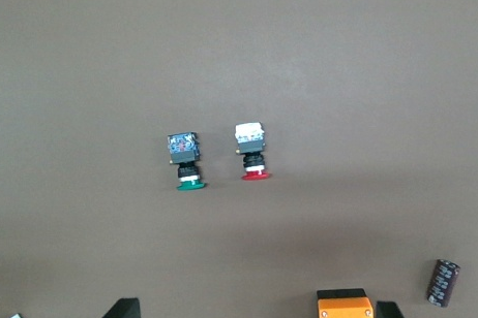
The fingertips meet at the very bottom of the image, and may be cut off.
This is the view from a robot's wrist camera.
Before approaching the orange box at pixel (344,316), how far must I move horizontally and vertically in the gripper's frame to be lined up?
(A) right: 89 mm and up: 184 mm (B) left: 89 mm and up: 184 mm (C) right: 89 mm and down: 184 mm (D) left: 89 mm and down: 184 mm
(C)
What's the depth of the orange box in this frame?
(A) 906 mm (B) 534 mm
(B)
